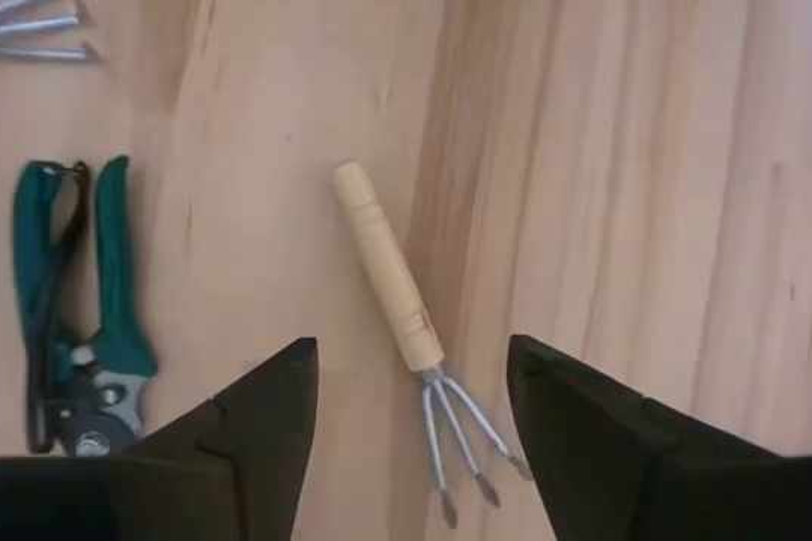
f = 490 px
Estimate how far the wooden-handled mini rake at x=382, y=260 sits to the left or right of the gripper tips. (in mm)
left by 6 millimeters
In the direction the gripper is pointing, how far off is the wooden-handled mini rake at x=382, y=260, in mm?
95 millimeters
